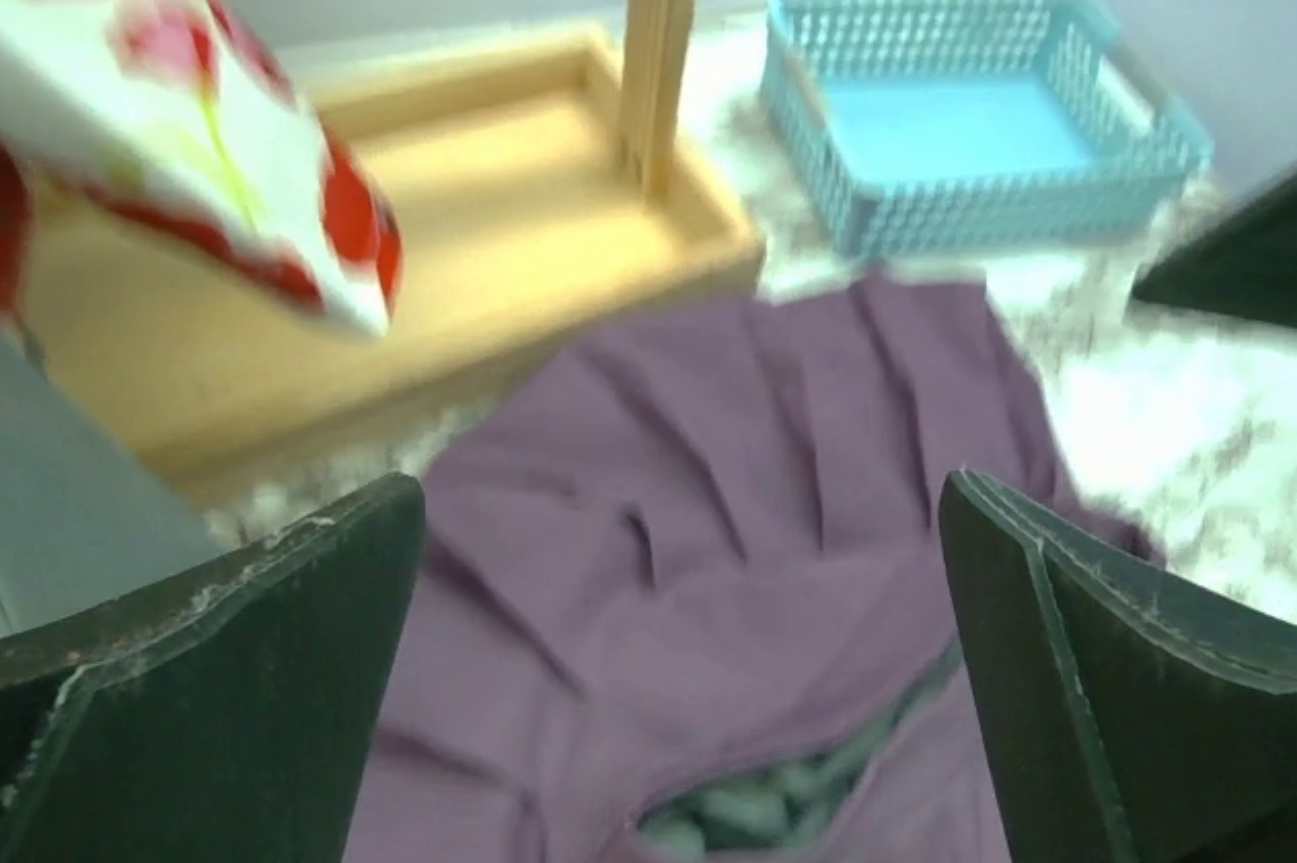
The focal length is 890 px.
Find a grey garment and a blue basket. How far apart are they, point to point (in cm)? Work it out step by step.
Grey garment: pixel (15, 524), depth ≈ 18.3 cm
Blue basket: pixel (985, 132), depth ≈ 73.8 cm
Gap in the image plane ≈ 43.1 cm
Depth gap = 73.8 - 18.3 = 55.5 cm
Straight-line distance = sqrt(gap in the image plane^2 + depth gap^2) = sqrt(43.1^2 + 55.5^2) = 70.3 cm
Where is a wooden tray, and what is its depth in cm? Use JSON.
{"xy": [149, 348], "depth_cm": 48.7}
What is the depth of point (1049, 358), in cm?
61.5
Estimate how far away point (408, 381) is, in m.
0.465
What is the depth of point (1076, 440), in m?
0.580
